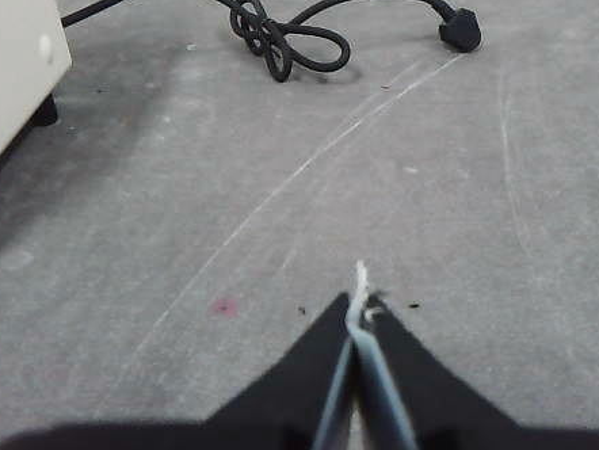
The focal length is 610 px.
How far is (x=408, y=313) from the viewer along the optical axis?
0.280m

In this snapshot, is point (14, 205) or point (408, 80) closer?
point (14, 205)

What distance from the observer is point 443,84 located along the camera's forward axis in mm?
474

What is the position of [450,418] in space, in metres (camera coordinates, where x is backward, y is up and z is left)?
(-0.080, -0.025, -0.020)

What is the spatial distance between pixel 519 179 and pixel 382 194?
0.085 metres

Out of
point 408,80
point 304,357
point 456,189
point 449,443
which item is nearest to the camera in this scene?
point 449,443

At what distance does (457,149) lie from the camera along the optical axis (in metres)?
0.392

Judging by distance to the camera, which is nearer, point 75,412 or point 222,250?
point 75,412

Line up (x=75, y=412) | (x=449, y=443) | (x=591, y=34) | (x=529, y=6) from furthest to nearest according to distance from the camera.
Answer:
(x=529, y=6) → (x=591, y=34) → (x=75, y=412) → (x=449, y=443)

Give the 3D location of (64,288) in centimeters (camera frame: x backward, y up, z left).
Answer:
(-30.7, -3.0, 11.1)

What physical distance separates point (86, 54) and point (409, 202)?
1.126 ft

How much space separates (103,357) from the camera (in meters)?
0.272

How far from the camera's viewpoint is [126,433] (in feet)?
0.193

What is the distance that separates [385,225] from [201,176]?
121 mm

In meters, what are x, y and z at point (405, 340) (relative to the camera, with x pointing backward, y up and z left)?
(-0.103, -0.020, -0.018)

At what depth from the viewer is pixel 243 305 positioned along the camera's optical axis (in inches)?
11.46

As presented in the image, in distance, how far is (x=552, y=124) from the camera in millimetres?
414

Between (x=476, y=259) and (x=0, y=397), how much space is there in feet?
0.716

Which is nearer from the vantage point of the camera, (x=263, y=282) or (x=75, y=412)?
(x=75, y=412)

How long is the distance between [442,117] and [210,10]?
31.8 cm

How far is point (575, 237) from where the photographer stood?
1.034ft

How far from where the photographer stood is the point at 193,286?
30.3 centimetres

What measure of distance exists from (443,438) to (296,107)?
404mm
